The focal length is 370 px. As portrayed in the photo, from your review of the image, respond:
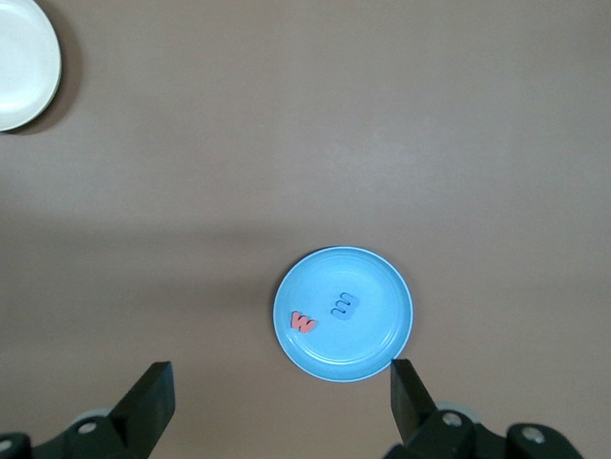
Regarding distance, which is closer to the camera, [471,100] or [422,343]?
[471,100]

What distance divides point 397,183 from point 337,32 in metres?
0.23

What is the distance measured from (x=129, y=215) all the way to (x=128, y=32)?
256 millimetres

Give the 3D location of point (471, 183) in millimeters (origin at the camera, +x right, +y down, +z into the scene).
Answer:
(233, -68, 525)

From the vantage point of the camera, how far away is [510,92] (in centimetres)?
51.2

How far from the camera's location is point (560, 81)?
1.670 feet

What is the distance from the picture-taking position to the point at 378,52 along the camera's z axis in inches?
20.04

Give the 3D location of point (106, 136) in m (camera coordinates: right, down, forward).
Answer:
(-0.288, -0.136, 0.525)

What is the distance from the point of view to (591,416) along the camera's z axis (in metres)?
0.56

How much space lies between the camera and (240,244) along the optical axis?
53.8 centimetres

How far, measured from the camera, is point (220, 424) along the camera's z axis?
0.57 m

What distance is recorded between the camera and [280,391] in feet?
1.83

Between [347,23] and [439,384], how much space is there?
0.54 metres

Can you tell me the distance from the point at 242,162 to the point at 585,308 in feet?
1.79

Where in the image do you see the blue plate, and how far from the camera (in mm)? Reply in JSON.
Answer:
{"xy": [382, 287], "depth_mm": 533}

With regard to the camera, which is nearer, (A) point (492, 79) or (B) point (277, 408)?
(A) point (492, 79)

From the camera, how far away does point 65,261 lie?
1.783ft
